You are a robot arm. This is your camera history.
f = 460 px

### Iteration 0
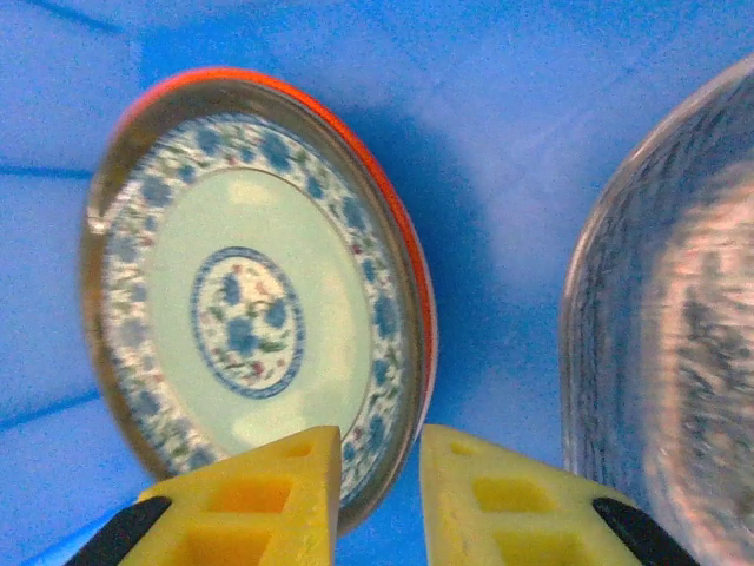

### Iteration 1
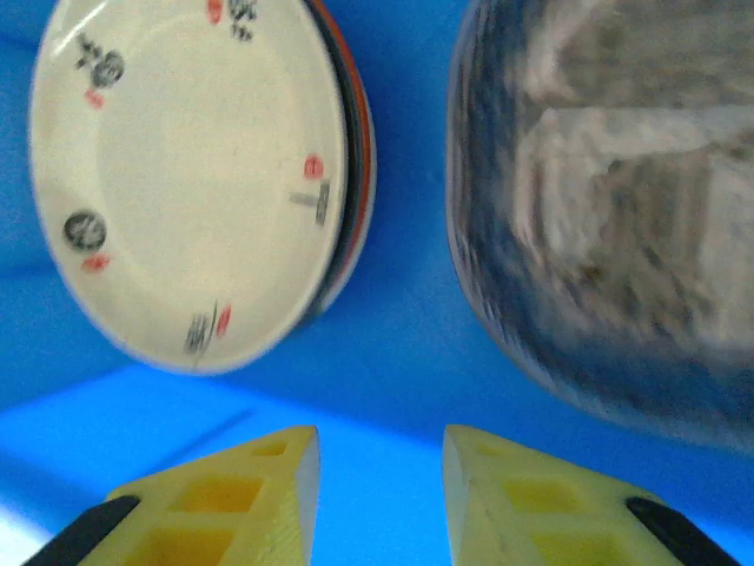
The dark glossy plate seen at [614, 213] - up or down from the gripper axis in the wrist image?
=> Up
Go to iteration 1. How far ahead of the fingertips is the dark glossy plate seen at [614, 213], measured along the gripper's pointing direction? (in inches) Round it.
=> Around 2 in
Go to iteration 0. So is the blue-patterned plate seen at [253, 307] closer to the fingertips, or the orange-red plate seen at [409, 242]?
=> The orange-red plate
